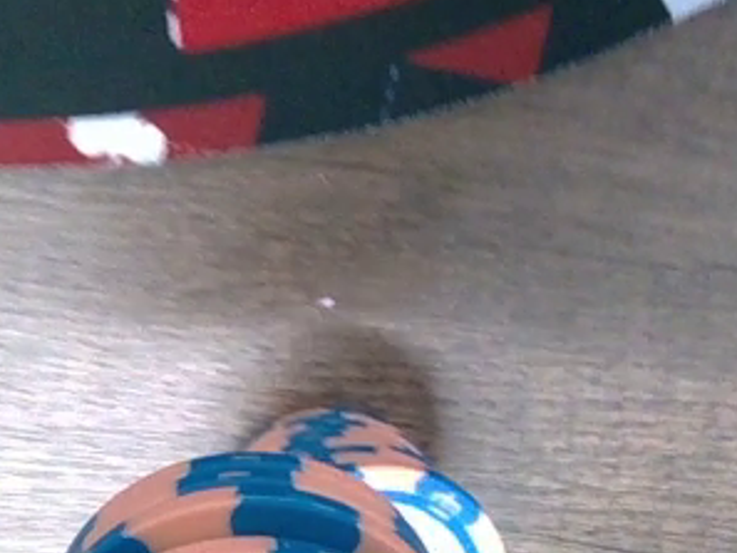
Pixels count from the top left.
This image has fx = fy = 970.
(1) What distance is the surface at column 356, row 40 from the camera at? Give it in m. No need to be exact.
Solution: 0.16
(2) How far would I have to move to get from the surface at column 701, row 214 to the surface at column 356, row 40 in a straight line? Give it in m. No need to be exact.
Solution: 0.07
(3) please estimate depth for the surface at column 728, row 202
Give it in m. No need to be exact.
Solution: 0.17
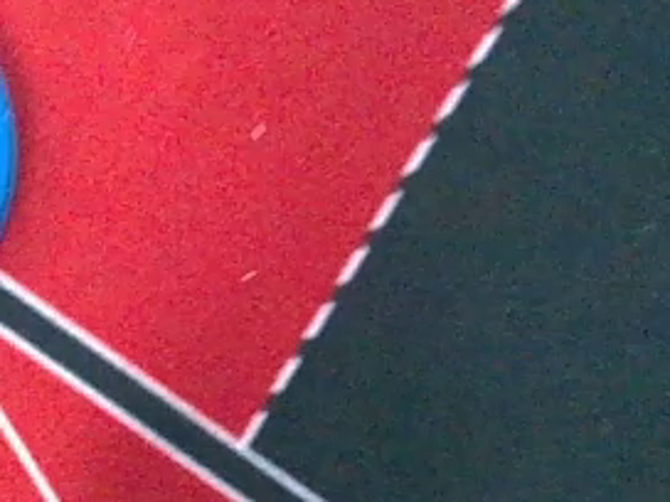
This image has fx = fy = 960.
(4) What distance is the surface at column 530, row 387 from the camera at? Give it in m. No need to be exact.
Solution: 0.12
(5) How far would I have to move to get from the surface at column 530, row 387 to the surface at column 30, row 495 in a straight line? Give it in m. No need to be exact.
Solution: 0.06
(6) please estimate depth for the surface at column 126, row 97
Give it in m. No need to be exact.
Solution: 0.11
